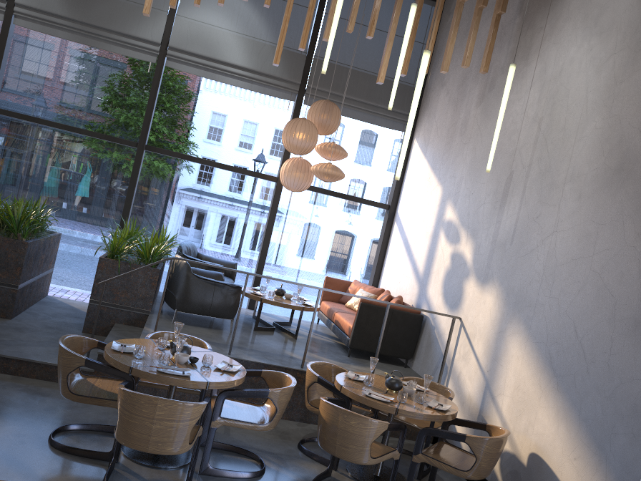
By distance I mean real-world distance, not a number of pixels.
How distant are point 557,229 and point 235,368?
296 centimetres

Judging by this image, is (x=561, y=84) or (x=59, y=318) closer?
(x=561, y=84)

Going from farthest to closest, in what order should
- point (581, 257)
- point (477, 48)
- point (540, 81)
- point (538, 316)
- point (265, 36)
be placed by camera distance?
1. point (265, 36)
2. point (477, 48)
3. point (540, 81)
4. point (538, 316)
5. point (581, 257)

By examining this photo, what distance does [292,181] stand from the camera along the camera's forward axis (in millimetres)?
8502

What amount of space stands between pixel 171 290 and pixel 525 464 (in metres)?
4.27

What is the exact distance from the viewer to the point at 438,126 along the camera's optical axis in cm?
891

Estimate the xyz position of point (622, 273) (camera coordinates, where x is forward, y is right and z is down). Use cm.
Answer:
(452, 217, 24)

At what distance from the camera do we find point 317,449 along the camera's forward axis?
5.89 metres

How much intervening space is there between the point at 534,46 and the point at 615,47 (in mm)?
1494

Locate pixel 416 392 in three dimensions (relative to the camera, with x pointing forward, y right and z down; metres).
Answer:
(5.72, 0.87, 1.37)

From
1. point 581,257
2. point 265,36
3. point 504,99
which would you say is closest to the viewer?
point 581,257

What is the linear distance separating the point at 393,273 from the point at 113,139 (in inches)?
176

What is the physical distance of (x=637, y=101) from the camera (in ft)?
15.7

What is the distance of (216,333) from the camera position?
729cm

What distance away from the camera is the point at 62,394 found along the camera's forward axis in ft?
15.3

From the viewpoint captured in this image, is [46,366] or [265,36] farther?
[265,36]

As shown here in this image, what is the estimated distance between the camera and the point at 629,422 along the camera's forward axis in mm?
4140

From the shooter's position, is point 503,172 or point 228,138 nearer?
point 503,172

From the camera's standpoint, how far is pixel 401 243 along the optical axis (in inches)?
367

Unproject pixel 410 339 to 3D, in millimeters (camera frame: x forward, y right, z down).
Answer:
(7777, 1112, 1215)

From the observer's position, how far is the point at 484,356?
619cm

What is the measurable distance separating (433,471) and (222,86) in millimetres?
22593

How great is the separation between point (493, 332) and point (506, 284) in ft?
1.58
